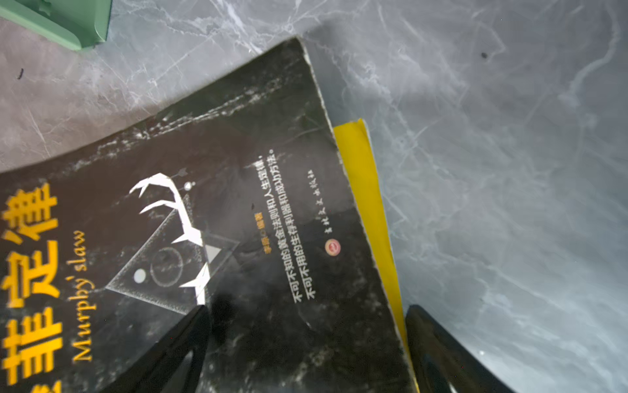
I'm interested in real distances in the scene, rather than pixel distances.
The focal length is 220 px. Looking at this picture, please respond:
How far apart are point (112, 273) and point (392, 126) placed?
0.507ft

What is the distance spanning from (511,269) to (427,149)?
0.063m

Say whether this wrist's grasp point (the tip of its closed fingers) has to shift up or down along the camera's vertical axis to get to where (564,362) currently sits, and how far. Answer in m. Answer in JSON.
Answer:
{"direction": "down", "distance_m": 0.017}

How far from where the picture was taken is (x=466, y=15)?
107 mm

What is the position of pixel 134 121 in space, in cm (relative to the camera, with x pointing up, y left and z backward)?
(5.0, 13.3, -17.1)

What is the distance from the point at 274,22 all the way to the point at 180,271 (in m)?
0.143

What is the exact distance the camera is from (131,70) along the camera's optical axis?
17.3 centimetres

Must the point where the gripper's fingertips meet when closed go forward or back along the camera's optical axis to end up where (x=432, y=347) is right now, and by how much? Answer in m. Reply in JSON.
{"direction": "back", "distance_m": 0.020}

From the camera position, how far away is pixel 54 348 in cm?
10.3

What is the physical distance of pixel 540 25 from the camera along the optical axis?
99mm

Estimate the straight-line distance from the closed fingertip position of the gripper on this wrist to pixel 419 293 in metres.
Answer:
0.059

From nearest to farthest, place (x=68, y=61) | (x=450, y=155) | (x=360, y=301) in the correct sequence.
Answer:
(x=360, y=301) < (x=450, y=155) < (x=68, y=61)

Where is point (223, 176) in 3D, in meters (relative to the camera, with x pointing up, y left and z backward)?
(0.006, 0.038, -0.101)

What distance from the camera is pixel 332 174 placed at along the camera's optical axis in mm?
89

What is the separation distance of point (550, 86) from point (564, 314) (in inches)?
3.64

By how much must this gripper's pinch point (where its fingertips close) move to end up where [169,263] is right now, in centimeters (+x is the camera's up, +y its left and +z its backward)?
(1.9, 6.2, -0.7)

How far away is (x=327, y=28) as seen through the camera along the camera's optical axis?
5.03 inches

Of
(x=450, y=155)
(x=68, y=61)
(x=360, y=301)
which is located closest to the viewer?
(x=360, y=301)

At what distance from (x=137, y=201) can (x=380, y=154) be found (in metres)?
0.125

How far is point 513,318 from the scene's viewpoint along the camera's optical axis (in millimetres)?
99

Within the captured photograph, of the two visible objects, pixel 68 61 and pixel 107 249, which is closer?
pixel 107 249

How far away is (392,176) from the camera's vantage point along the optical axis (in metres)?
0.115

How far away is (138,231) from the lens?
0.107 m

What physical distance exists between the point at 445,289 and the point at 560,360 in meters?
0.048

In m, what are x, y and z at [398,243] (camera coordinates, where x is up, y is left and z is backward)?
(-0.025, -0.047, -0.113)

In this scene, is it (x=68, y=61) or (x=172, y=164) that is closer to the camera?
(x=172, y=164)

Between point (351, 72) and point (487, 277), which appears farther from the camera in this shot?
point (351, 72)
